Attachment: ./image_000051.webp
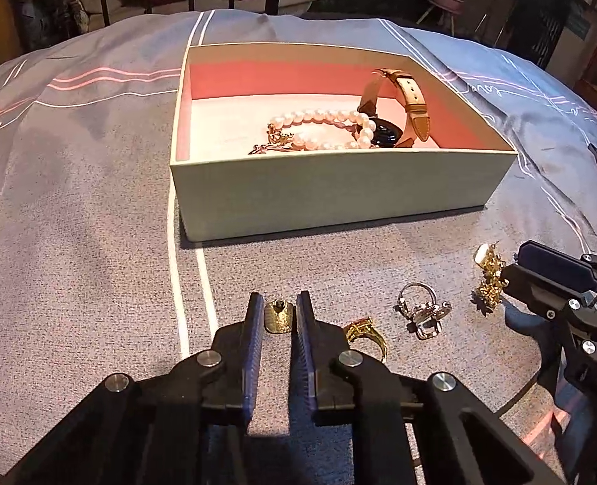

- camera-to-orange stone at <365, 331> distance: 0.124 m
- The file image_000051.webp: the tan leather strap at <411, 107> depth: 0.167 m
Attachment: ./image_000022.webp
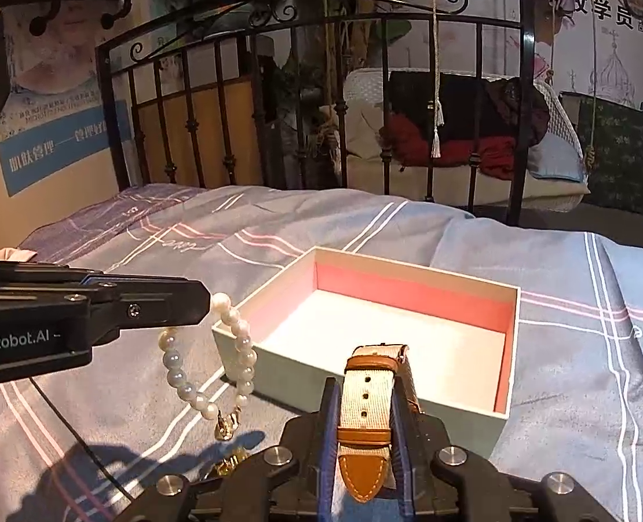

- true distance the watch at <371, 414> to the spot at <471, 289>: 0.217 m
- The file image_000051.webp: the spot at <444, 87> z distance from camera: 0.198 m
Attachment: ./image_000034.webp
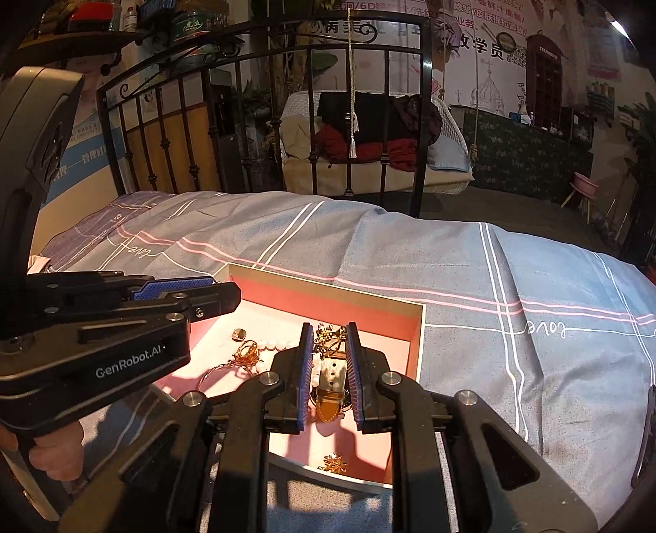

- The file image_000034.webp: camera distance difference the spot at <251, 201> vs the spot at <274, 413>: 0.386 m
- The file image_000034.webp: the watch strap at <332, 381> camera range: 0.142 m
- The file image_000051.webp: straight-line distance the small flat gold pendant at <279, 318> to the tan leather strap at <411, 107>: 0.145 m
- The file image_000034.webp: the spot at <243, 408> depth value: 0.062 m
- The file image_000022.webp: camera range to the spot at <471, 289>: 0.285 m
